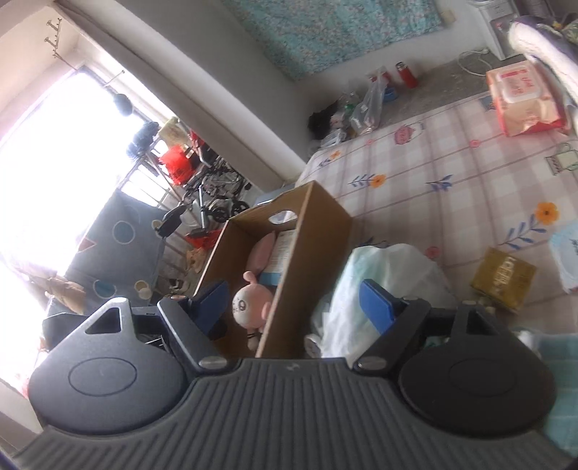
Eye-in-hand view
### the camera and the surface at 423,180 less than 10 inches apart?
No

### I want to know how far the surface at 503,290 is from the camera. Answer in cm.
22.8 centimeters

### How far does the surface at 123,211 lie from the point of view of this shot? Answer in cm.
218.3 centimeters

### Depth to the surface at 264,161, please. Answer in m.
1.934 meters

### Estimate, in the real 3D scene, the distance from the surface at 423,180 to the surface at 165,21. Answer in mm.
1743 millimeters

